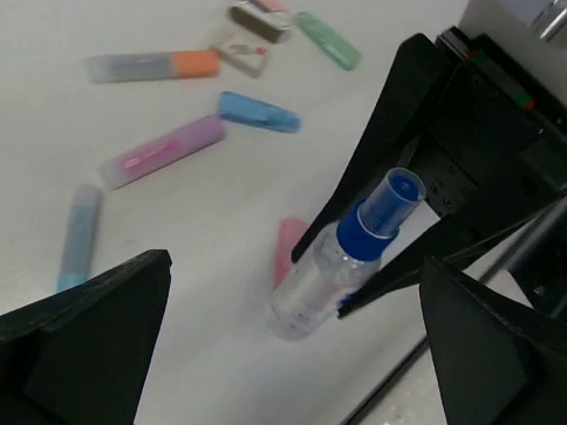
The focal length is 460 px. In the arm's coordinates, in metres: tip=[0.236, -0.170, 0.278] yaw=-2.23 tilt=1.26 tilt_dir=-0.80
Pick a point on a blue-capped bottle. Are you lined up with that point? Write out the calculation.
Blue-capped bottle: at (342, 258)
Where the gripper would land, going straight down: (175, 332)
Offset right in the image ≈ 0.037 m
Offset up in the image ≈ 0.013 m
Image right, in the arm's axes = (cos(yaw), sin(yaw)) = (cos(-2.23), sin(-2.23)) = (-0.612, -0.790)
Image up, in the arm's axes = (-sin(yaw), cos(yaw)) = (0.790, -0.612)
Move = offset right · image right + offset up · image up = 0.037 · (-0.612, -0.790) + 0.013 · (0.790, -0.612) = (-0.012, -0.037) m
New position = tip + move = (0.236, -0.170) + (-0.012, -0.037) = (0.224, -0.207) m
Length of the move = √((-0.012)² + (-0.037)²) = 0.039 m
Lined up (within 0.02 m)? 0.039 ≥ 0.02, so no
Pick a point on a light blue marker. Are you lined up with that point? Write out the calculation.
Light blue marker: at (88, 197)
Where the gripper would land, going straight down: (175, 332)
Offset right in the image ≈ -0.082 m
Offset up in the image ≈ 0.102 m
Image right, in the arm's axes = (cos(yaw), sin(yaw)) = (cos(-2.23), sin(-2.23)) = (-0.612, -0.790)
Image up, in the arm's axes = (-sin(yaw), cos(yaw)) = (0.790, -0.612)
Move = offset right · image right + offset up · image up = -0.082 · (-0.612, -0.790) + 0.102 · (0.790, -0.612) = (0.131, 0.002) m
New position = tip + move = (0.236, -0.170) + (0.131, 0.002) = (0.367, -0.168) m
Length of the move = √(0.131² + 0.002²) = 0.131 m
Lined up (within 0.02 m)? 0.131 ≥ 0.02, so no
